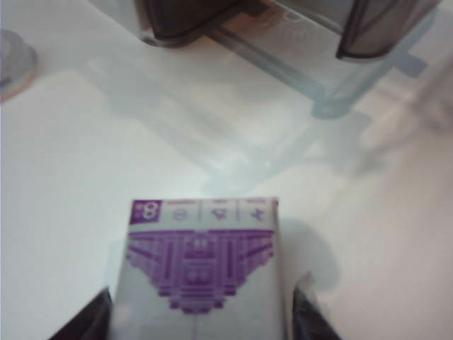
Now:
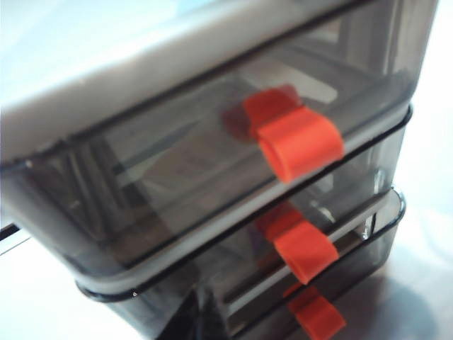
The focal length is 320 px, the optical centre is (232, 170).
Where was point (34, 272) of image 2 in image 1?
out of view
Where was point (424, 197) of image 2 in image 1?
out of view
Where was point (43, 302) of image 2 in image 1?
out of view
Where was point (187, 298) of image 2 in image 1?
on the gripper
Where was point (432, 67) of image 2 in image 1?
out of view
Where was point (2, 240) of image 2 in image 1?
out of view
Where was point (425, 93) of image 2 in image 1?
out of view
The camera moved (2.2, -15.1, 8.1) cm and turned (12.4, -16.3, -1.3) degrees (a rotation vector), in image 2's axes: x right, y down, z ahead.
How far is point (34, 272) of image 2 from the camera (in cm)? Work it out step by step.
Match in image 1: out of view, so can't triangulate
Depth ≈ 23.1 cm
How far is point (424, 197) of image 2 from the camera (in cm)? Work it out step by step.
Match in image 1: out of view, so can't triangulate
Depth ≈ 20.9 cm
